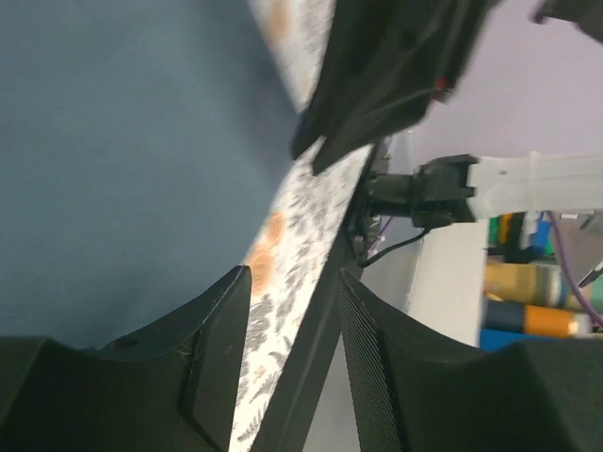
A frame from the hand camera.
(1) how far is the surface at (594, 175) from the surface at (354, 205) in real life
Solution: That's roughly 25.8 centimetres.
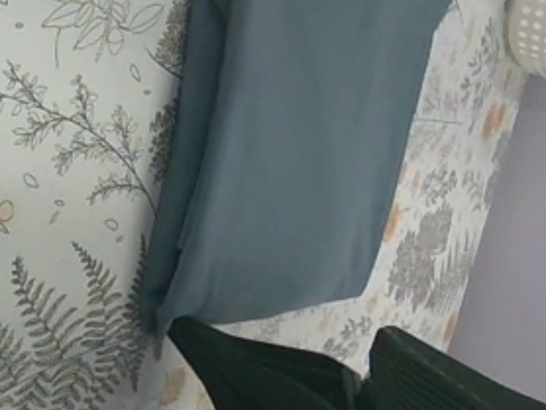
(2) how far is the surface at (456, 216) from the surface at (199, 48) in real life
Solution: That's roughly 52.5 centimetres.
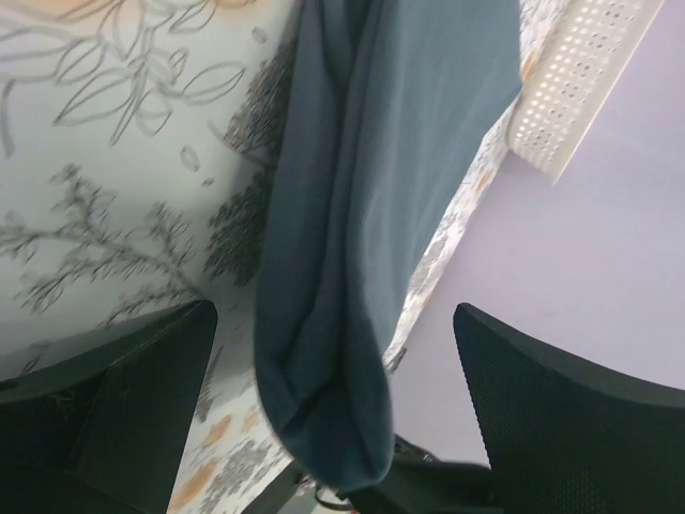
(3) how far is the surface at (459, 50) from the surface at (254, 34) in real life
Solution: That's roughly 9.7 centimetres.
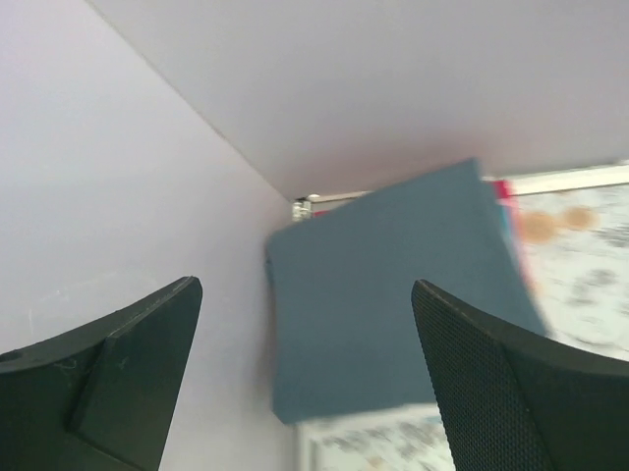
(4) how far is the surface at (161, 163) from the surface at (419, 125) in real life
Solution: That's roughly 24.0 centimetres.
